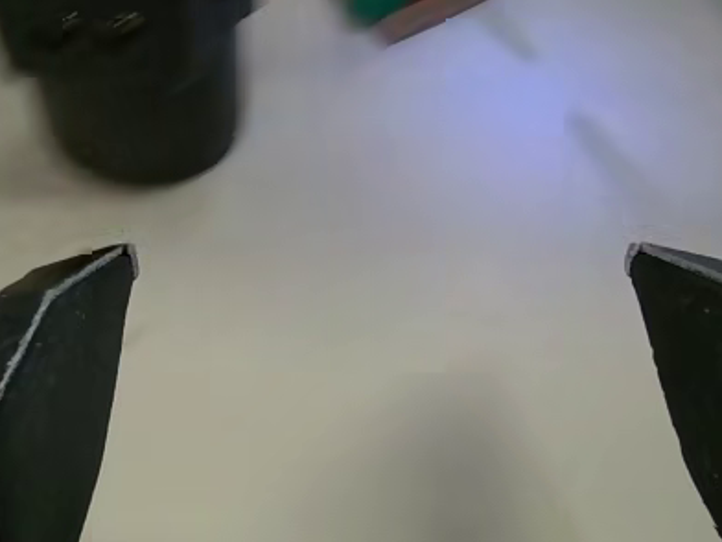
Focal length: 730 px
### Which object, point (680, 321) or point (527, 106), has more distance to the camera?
point (527, 106)

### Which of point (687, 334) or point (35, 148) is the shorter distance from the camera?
point (687, 334)

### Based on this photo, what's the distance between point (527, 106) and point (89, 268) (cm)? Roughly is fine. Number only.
13

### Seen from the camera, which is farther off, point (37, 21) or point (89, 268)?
point (37, 21)

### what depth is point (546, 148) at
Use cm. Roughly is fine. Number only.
17

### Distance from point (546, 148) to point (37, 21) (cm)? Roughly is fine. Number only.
12

